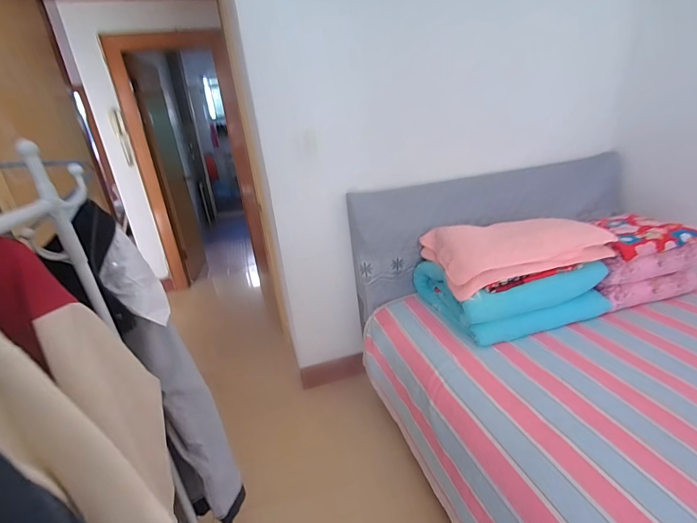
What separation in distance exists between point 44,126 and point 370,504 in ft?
6.223

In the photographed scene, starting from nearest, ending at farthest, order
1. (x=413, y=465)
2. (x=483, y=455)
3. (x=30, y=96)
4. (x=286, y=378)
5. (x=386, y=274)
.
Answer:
(x=483, y=455) < (x=30, y=96) < (x=413, y=465) < (x=386, y=274) < (x=286, y=378)

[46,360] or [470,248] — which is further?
[470,248]

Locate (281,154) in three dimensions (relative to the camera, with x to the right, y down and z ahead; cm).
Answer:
(-31.5, -49.9, 169.5)

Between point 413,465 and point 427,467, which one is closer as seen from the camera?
point 427,467

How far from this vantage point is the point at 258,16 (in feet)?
4.608

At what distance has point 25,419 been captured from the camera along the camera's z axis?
457 mm

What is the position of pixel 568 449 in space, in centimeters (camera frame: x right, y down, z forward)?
(59.6, 50.9, 97.9)

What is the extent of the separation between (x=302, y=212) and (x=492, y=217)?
1.011 meters

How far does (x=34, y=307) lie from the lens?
1.658ft

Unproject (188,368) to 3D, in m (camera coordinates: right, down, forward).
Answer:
(-0.389, 0.259, 0.876)

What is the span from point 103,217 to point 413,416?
1.229 m

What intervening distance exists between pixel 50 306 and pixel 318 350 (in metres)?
1.513

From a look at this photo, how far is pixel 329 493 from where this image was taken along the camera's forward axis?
1.516 m

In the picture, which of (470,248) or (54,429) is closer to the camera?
(54,429)

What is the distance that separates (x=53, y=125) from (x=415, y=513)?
205.5 cm

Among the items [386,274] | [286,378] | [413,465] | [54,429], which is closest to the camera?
[54,429]

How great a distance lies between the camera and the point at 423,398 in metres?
1.321

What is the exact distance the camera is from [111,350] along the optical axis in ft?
1.978

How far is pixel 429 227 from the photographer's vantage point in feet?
6.070

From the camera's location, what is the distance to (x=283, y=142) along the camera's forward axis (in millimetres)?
1675

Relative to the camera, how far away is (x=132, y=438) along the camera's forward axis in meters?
0.583

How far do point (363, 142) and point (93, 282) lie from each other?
4.214ft
